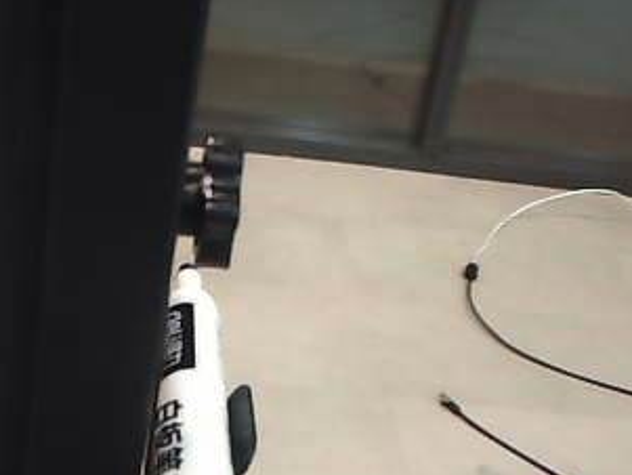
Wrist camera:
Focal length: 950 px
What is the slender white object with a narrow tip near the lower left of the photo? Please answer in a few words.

A whiteboard marker

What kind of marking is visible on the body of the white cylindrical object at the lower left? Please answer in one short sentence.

It has large dark Chinese characters printed along its body.

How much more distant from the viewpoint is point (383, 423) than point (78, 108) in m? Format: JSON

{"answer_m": 1.40}

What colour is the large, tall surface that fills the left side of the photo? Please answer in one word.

Black

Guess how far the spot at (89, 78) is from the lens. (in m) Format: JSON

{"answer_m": 0.13}

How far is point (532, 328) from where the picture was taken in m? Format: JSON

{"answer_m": 1.88}

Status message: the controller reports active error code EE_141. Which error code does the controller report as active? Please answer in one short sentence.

The active error code is EE_141.

